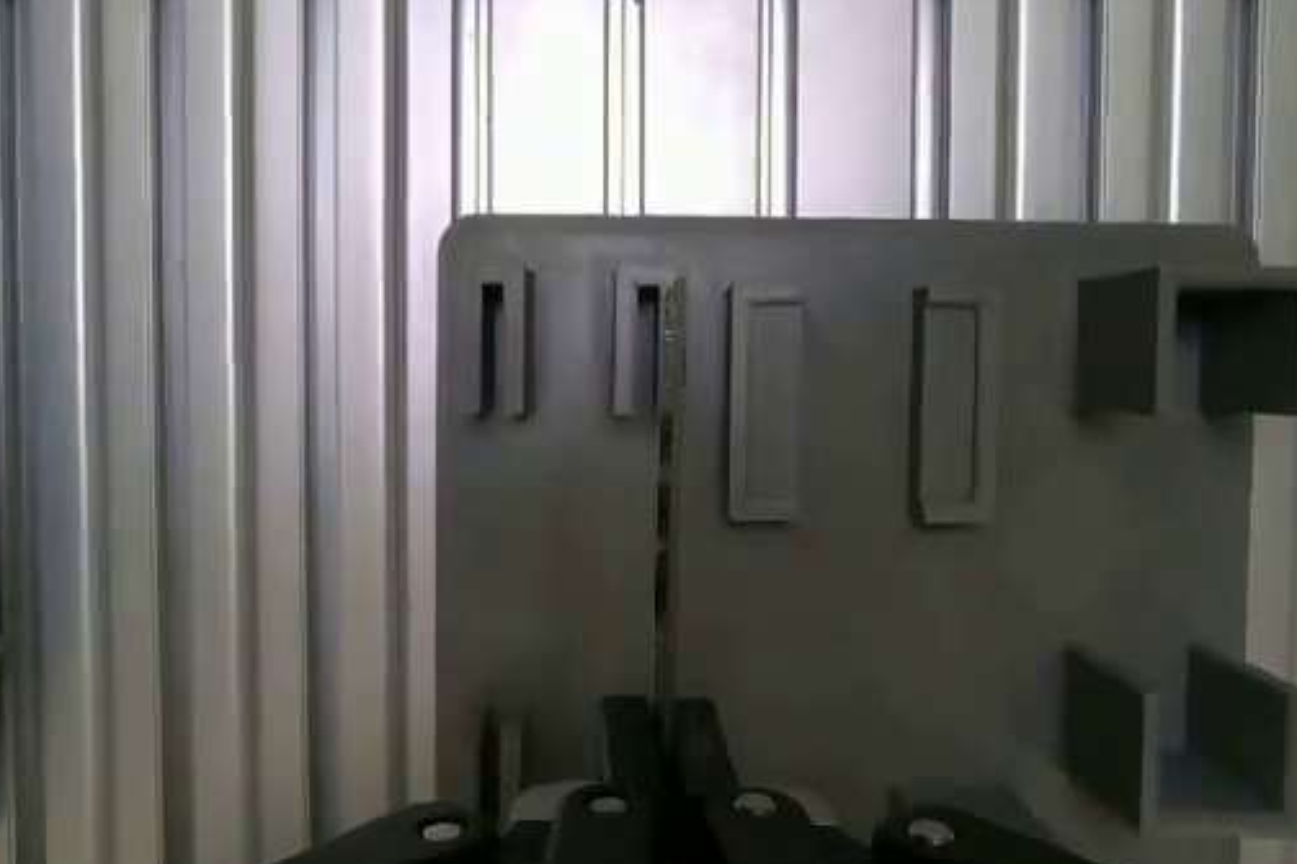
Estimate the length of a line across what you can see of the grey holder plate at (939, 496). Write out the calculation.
Physical size ≈ 20.5 cm
Edge pixels: (438, 550), (1243, 566)
Apparent size = √((1243 - 438)² + (566 - 550)²) = 805 px
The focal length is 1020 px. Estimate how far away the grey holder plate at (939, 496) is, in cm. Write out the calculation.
Distance = focal length · physical size / apparent size = 1020 · 20.5 / 805 = 26.0 cm
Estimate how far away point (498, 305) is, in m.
0.25
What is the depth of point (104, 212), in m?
0.27
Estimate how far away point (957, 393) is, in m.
0.25
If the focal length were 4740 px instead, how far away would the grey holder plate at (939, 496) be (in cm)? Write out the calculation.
Distance = focal length · physical size / apparent size = 4740 · 20.5 / 805 = 120.7 cm
